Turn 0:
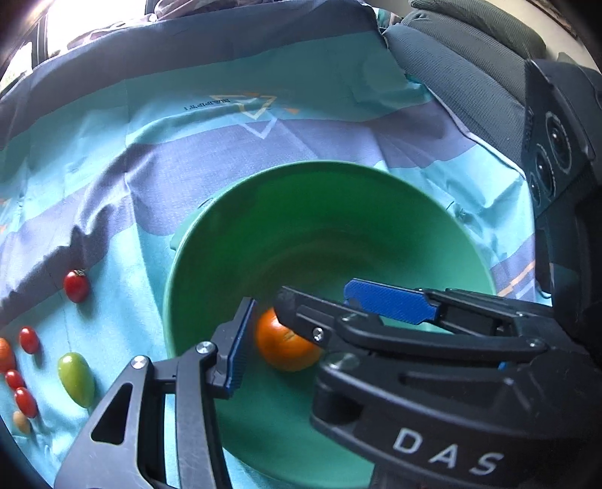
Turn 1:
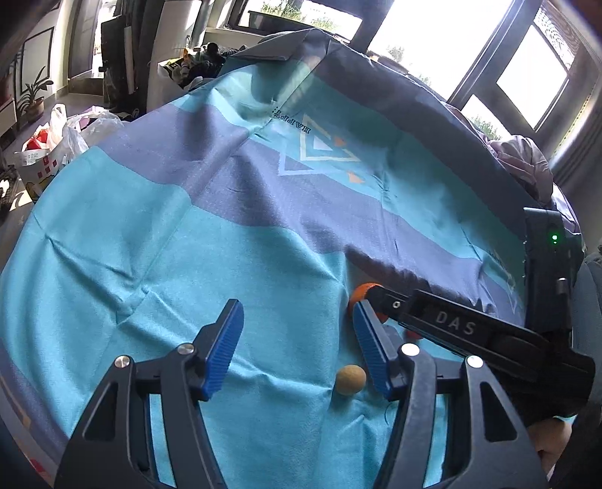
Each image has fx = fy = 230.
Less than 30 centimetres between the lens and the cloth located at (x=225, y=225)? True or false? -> true
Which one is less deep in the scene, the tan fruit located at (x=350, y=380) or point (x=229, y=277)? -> the tan fruit located at (x=350, y=380)
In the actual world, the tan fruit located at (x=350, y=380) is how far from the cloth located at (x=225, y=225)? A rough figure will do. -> about 18 centimetres
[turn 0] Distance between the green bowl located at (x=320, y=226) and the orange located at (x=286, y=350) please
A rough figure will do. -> about 10 centimetres
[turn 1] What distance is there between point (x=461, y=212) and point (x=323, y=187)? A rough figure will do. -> about 39 centimetres
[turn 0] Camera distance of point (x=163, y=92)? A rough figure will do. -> about 31 centimetres
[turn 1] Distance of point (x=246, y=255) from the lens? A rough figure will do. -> about 20 centimetres
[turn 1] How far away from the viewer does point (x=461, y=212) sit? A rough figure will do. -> about 46 centimetres
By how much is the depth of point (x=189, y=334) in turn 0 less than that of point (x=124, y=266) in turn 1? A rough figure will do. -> 4 centimetres
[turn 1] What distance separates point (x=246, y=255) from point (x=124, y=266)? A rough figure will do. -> about 11 centimetres
